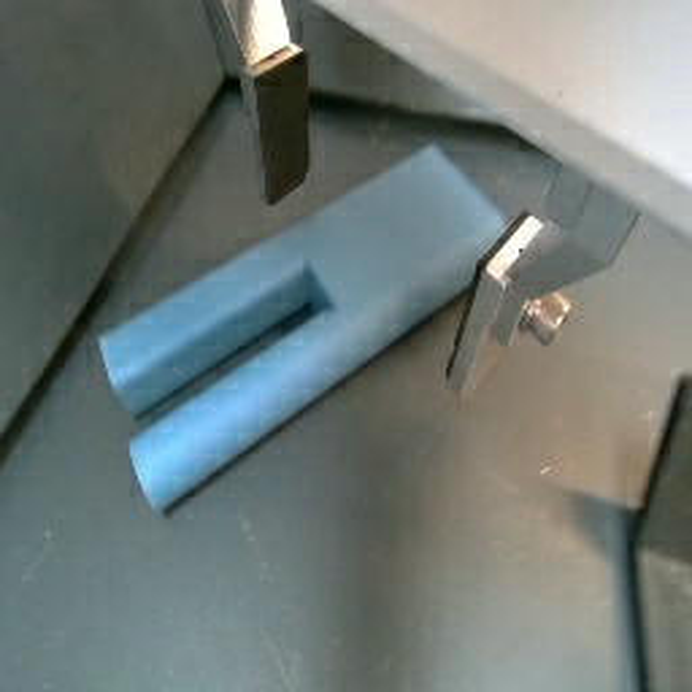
<question>Say the depth of the spot at pixel 225,606.
(a) 44.3 centimeters (b) 29.2 centimeters (c) 12.7 centimeters (d) 19.2 centimeters</question>
<answer>c</answer>
<question>How far from the camera would you say the spot at pixel 28,528 is?
(a) 27.5 centimeters (b) 55.0 centimeters (c) 13.8 centimeters (d) 109.9 centimeters</question>
<answer>c</answer>
<question>What's the distance from my viewpoint to the spot at pixel 320,363?
(a) 14.3 centimeters (b) 22.5 centimeters</question>
<answer>a</answer>
